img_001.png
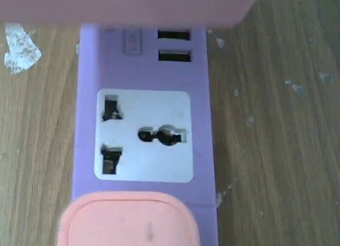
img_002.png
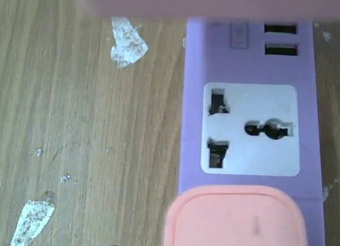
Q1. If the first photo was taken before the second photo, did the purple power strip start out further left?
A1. yes

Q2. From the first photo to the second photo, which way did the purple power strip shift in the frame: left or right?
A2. right

